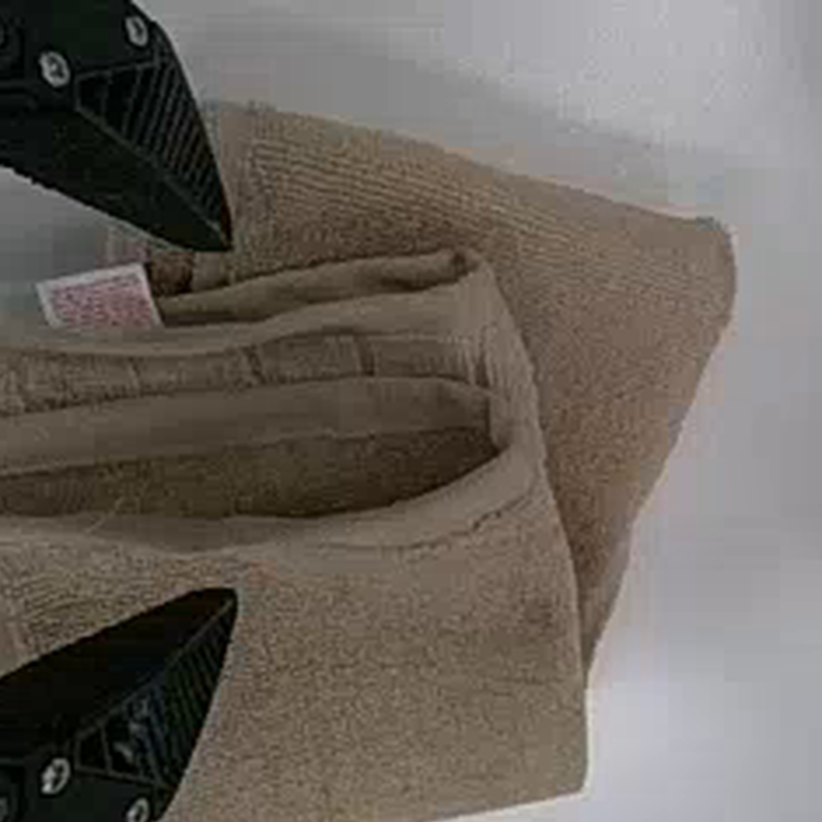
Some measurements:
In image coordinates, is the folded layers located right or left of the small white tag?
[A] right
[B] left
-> [A] right
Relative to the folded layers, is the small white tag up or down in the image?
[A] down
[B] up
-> [B] up
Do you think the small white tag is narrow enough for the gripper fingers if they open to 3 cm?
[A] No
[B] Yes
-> [B] Yes
